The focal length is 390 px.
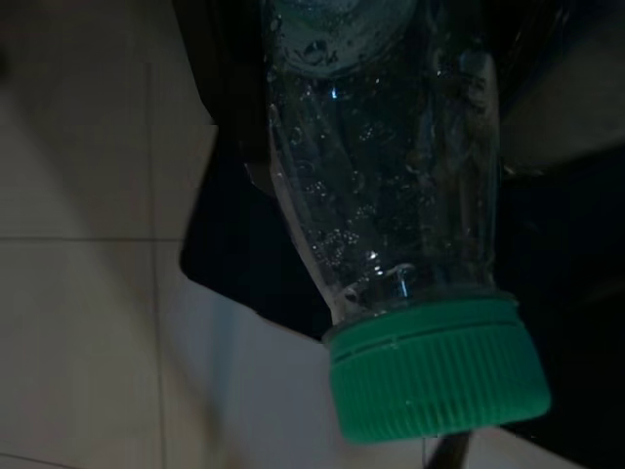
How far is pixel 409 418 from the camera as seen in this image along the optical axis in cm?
7.0

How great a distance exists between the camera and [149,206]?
915 millimetres

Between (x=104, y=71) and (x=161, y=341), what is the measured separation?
656mm

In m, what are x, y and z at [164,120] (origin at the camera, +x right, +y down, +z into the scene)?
(-0.343, -0.275, 0.898)

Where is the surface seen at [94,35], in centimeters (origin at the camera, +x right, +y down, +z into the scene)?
(-52.3, -48.7, 92.6)

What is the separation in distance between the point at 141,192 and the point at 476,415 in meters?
0.966

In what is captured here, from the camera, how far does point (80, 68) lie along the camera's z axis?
94.0 centimetres

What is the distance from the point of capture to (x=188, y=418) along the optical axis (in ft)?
2.997

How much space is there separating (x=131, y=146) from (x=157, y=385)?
1.880ft

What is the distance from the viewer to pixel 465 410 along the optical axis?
0.068 m

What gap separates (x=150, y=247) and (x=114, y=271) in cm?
12.0

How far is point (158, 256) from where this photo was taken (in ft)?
2.999

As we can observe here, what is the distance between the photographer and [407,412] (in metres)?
0.070

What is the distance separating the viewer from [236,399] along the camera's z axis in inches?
34.69

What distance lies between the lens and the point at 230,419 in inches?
34.86

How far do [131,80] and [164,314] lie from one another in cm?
55.3

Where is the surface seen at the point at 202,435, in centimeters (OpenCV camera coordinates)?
(-25.9, 45.5, 90.6)

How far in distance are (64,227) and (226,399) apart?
0.588 metres
